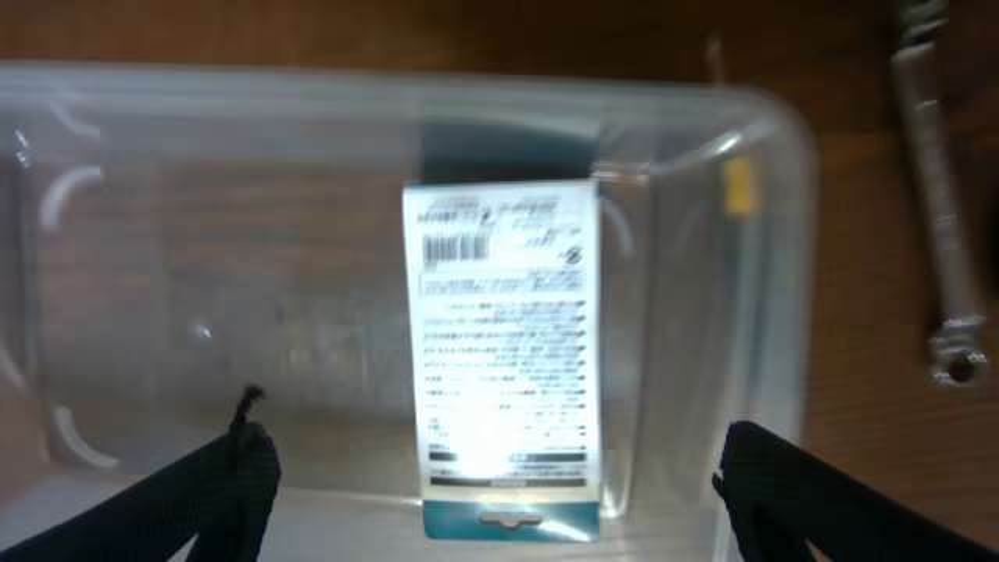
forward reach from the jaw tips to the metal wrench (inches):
4.4
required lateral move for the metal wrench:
right
